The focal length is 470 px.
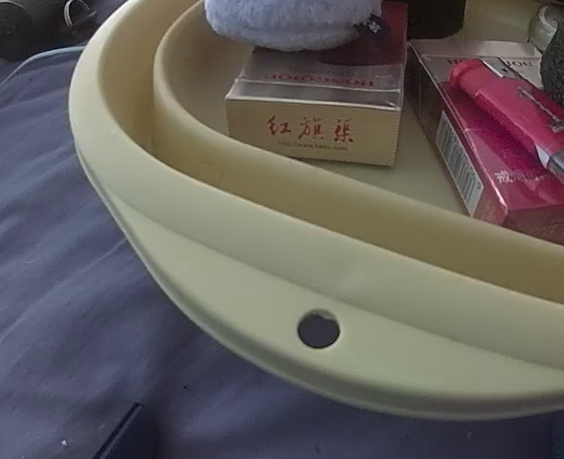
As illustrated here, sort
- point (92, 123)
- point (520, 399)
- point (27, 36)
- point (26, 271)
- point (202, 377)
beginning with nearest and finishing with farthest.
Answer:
point (520, 399), point (92, 123), point (202, 377), point (26, 271), point (27, 36)

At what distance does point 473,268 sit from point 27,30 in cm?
28.2

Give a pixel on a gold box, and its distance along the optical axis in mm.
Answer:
[316,120], 116 mm

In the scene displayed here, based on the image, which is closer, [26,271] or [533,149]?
[533,149]

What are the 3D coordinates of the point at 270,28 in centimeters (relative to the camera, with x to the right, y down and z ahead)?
(-0.4, -5.4, 11.7)

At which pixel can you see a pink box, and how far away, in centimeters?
(511, 169), 9.8 centimeters

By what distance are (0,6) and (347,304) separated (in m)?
0.283

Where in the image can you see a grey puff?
(293, 1)

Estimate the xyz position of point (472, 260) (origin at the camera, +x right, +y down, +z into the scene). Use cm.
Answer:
(3.3, 0.5, 7.7)

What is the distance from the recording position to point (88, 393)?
0.114m

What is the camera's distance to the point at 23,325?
0.131 meters

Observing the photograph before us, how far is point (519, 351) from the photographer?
58mm

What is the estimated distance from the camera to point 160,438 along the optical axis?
0.343 feet

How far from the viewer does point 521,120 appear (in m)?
0.100

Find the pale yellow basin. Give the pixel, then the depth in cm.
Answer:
(419, 375), 6.0 cm

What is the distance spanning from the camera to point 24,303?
0.448 ft

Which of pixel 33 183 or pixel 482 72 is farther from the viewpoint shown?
pixel 33 183

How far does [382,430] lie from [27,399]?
0.100 meters

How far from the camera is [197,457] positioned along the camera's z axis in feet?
0.331

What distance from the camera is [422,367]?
0.061 metres

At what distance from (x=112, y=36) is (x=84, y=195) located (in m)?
0.066
